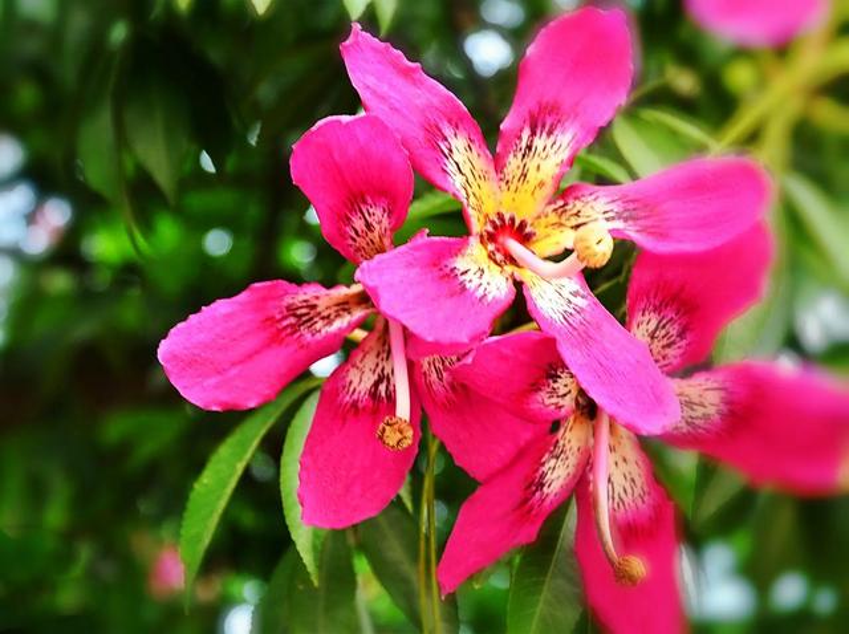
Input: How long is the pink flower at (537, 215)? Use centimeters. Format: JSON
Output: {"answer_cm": 13.4}
